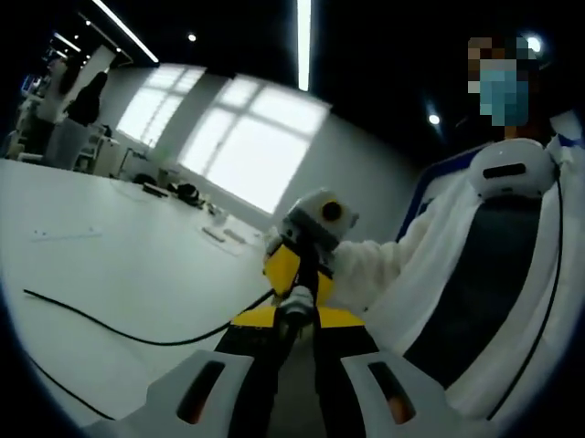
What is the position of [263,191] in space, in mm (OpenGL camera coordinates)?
(-407, 378, -2457)

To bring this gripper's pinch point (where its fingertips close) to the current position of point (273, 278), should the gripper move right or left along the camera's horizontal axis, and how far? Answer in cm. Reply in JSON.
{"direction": "left", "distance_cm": 2.1}

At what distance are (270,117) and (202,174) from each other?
124.1 cm

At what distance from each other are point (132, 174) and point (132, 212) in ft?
2.565

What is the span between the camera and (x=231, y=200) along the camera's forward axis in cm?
245.9

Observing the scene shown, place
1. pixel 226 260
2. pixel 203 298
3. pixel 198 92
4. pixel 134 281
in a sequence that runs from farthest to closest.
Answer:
pixel 198 92 → pixel 226 260 → pixel 203 298 → pixel 134 281

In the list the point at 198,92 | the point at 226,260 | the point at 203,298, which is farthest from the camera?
the point at 198,92

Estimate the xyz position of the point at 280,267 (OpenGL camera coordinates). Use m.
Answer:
(-0.012, -0.038, -0.152)

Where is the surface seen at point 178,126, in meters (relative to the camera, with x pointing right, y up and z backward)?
(-1.846, 1.492, -2.399)

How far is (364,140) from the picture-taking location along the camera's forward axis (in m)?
2.397

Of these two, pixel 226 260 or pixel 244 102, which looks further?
pixel 244 102

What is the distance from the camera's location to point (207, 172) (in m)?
2.449

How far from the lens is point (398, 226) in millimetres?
2422

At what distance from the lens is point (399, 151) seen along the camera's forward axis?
239.7 centimetres

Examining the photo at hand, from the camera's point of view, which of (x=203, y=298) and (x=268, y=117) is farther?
(x=268, y=117)

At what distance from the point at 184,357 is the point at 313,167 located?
7.892ft

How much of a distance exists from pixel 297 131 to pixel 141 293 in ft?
8.321

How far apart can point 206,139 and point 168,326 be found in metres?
2.743

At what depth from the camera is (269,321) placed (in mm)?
85

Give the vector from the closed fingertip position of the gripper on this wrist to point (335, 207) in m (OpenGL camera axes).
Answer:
(0.047, 0.075, -0.127)

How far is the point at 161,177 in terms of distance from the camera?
1419 mm

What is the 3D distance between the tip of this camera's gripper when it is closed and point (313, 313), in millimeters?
14

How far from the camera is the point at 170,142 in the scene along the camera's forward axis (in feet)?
7.907

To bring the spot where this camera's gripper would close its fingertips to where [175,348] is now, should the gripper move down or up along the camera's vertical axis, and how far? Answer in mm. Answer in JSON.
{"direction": "down", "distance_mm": 189}

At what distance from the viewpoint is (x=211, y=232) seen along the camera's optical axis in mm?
1093

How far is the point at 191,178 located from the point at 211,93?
1.426m
